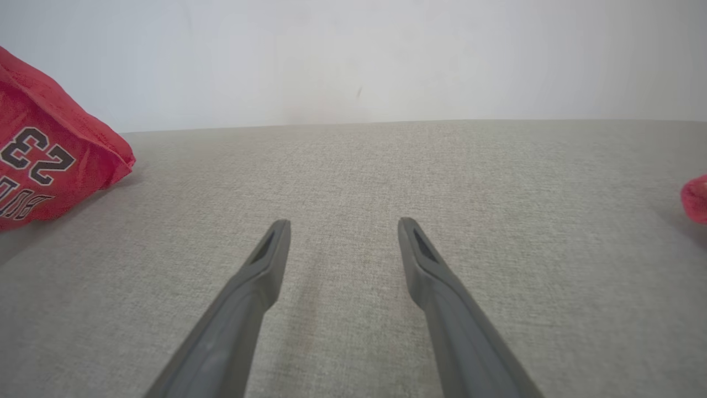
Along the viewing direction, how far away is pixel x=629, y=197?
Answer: roughly 0.160 metres
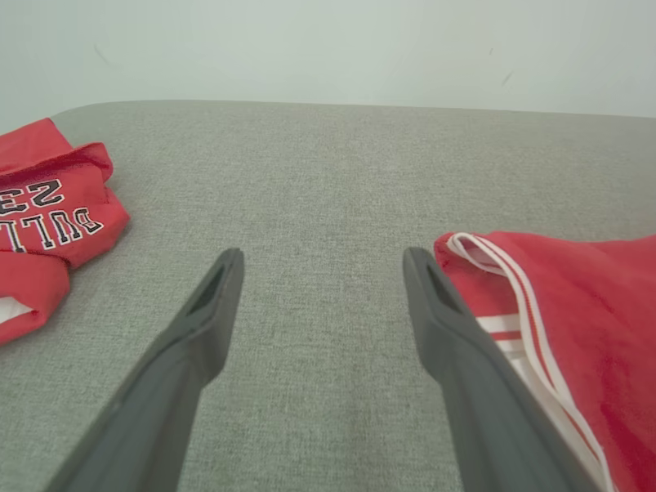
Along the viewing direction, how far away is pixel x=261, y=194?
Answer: roughly 0.270 metres
